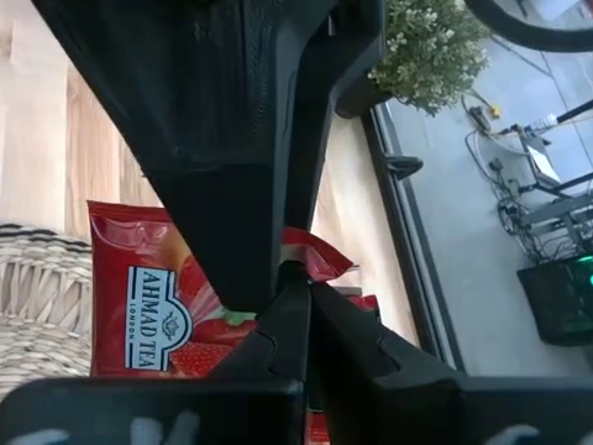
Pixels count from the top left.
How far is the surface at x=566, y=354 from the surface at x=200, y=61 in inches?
125.2

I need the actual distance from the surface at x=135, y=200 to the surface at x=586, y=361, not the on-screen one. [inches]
128.6

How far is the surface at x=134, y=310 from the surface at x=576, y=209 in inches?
128.8

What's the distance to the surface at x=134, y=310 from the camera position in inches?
4.0

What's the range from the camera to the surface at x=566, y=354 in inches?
102.9

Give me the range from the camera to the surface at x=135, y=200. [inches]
13.5

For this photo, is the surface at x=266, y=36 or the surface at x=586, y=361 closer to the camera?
surface at x=266, y=36

